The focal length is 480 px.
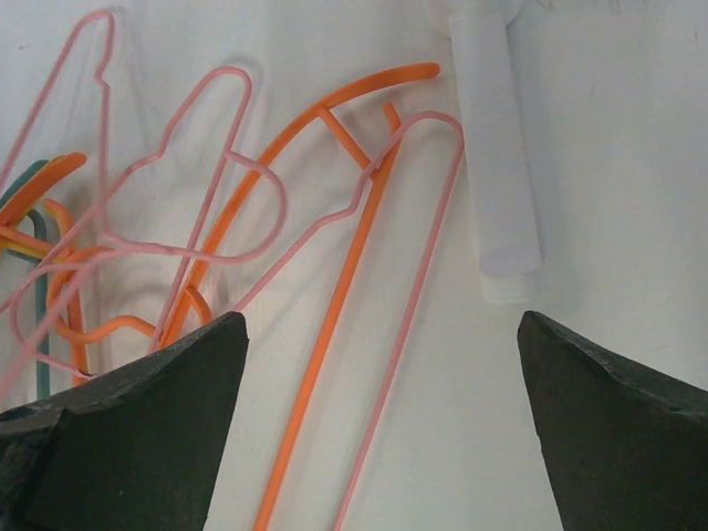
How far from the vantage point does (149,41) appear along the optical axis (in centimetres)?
36.3

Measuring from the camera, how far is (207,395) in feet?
0.385

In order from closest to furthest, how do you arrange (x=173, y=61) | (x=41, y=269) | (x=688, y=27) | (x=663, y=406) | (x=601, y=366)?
(x=663, y=406)
(x=601, y=366)
(x=688, y=27)
(x=41, y=269)
(x=173, y=61)

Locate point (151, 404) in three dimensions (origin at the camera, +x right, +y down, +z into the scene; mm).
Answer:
(-37, 26, 90)

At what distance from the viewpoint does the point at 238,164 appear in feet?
1.018

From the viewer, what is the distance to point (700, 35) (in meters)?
0.233

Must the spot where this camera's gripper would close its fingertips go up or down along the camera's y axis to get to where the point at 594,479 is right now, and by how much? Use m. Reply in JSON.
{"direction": "down", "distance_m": 0.026}

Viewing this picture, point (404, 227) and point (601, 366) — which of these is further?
point (404, 227)

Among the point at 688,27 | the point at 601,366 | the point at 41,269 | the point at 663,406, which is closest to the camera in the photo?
the point at 663,406

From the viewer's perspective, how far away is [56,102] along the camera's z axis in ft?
1.253

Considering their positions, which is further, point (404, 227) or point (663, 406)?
point (404, 227)

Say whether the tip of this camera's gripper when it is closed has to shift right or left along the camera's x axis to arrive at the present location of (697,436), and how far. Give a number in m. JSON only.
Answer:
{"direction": "right", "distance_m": 0.037}

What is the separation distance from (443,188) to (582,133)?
78mm

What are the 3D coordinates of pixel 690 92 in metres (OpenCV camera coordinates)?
(0.171, -0.088, 0.228)

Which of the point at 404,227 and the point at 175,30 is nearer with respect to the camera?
the point at 404,227

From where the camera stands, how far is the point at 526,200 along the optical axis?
8.93 inches

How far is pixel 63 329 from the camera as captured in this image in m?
0.298

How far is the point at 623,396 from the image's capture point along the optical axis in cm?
8.1

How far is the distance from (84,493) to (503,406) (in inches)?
7.69

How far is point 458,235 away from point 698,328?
0.396ft

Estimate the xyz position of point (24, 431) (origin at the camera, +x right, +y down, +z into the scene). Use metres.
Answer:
(-0.041, 0.021, 0.063)

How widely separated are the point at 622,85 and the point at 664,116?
2.7cm

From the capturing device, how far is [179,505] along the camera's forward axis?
0.336 feet

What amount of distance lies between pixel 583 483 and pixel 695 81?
0.752 ft

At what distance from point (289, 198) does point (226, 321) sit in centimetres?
16.8

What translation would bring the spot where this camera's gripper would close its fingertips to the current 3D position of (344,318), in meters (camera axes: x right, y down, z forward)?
(-0.014, 0.012, 0.115)

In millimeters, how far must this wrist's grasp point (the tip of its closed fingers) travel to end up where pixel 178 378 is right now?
66
